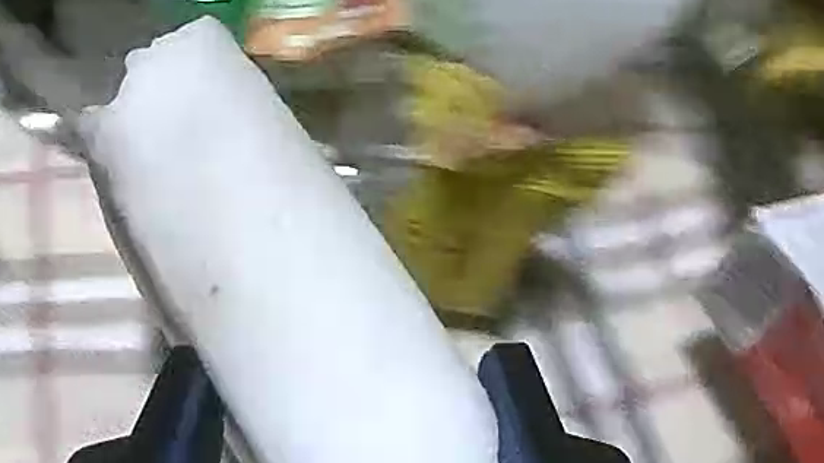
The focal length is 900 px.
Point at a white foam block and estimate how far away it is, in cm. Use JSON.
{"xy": [364, 418], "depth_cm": 10.9}
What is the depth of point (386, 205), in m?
0.187
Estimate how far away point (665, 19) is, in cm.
22.0
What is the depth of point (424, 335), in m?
0.116
